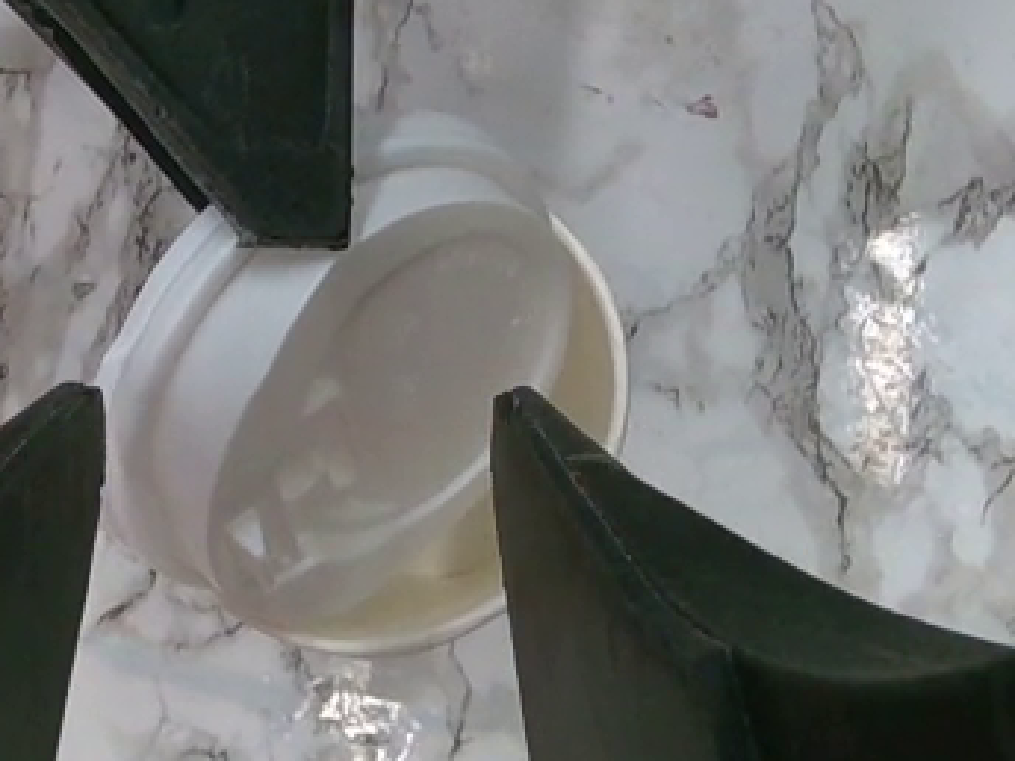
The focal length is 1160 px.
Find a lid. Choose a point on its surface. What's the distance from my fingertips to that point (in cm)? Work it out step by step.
Where the fingertips would meet: at (294, 419), depth ≈ 14.9 cm
Lid: at (299, 399), depth ≈ 17.1 cm
Ahead = object depth - fingertip depth = 17.1 - 14.9 = 2.2 cm
Right of the fingertips ≈ 0.0 cm
Down from the fingertips ≈ 0.0 cm
Straight-line distance = √(ahead² + right² + down²) = √(2.2² + 0.0² + 0.0²) = 2.2 cm
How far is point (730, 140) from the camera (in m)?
0.318
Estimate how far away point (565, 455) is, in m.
0.117
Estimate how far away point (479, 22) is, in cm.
33.9
